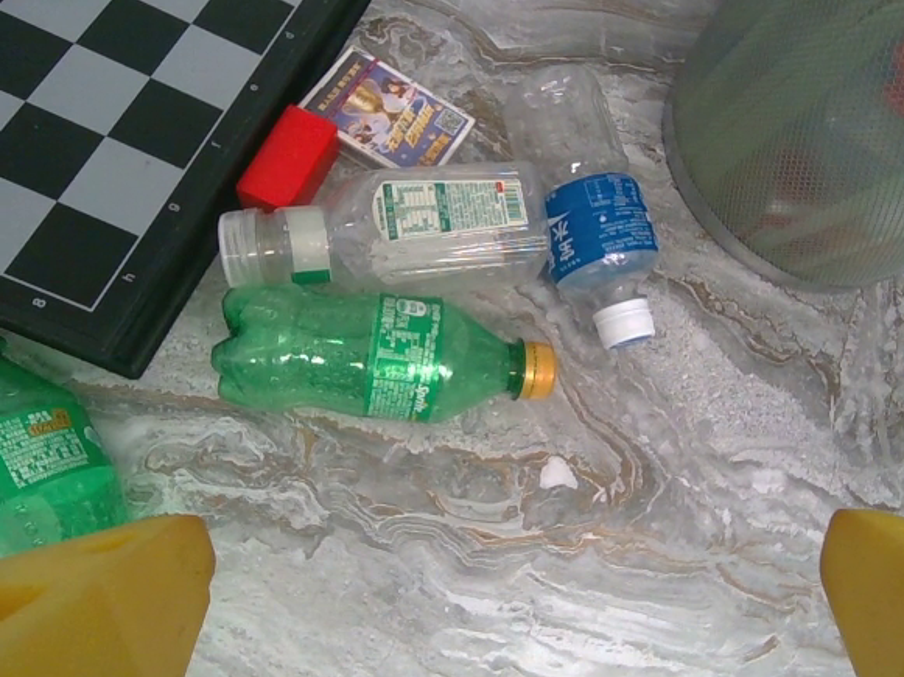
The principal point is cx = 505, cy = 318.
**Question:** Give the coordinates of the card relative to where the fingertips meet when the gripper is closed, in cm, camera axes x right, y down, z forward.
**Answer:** -7.2, -16.0, 26.9

